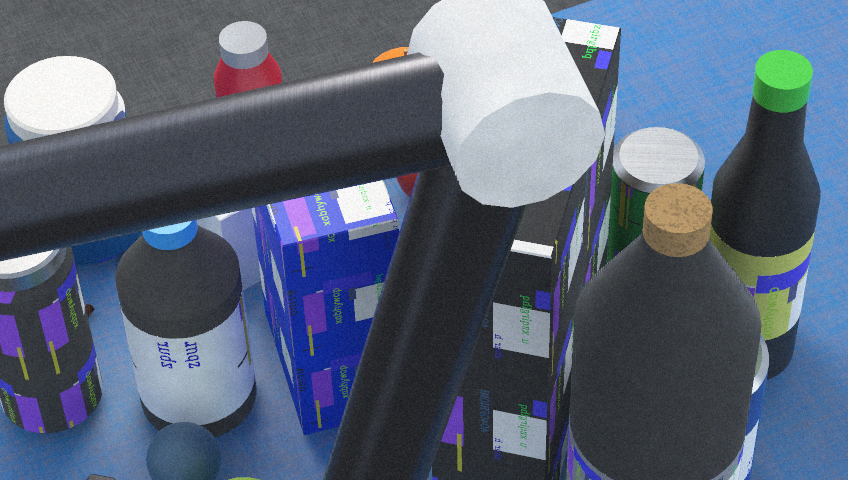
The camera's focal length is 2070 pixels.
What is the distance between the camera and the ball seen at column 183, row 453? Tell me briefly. 46.0 inches, roughly.
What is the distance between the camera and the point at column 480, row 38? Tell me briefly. 30.4 inches, roughly.
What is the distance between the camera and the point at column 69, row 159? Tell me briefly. 31.6 inches, roughly.
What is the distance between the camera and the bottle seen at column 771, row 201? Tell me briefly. 44.5 inches, roughly.
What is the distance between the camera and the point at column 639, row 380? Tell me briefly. 37.3 inches, roughly.
